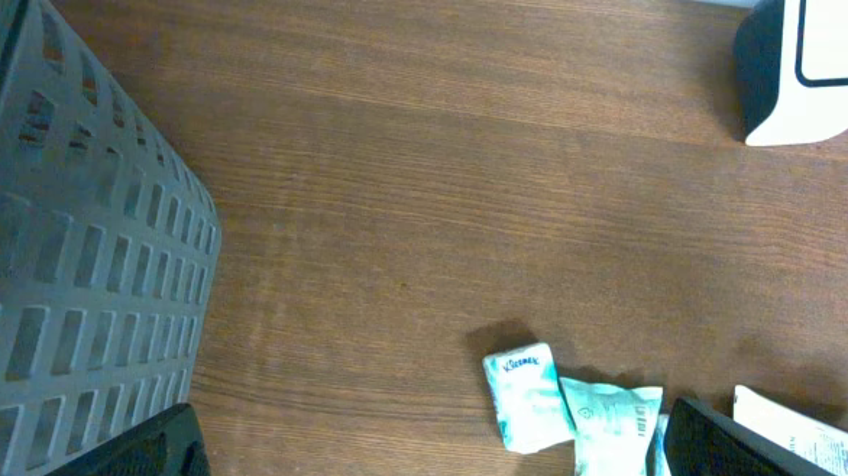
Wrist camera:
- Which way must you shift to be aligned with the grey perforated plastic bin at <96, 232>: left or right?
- left
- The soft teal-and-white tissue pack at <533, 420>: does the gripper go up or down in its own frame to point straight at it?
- down
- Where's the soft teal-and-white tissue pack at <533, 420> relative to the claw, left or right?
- right
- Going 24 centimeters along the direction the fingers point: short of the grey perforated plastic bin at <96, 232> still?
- nope
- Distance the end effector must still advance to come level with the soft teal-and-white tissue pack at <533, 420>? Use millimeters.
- 193 millimeters
